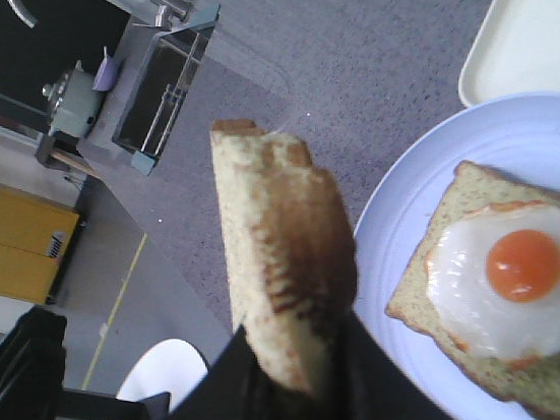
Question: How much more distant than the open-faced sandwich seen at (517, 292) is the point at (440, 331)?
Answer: About 0.040 m.

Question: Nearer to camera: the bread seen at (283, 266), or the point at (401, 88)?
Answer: The bread seen at (283, 266).

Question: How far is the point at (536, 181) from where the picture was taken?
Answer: About 0.293 m.

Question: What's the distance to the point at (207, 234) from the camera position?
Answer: About 0.634 m.

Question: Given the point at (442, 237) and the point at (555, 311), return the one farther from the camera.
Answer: The point at (442, 237).

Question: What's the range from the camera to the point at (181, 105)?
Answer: About 0.940 m.

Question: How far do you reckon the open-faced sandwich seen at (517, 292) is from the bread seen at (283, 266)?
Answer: About 0.199 m.

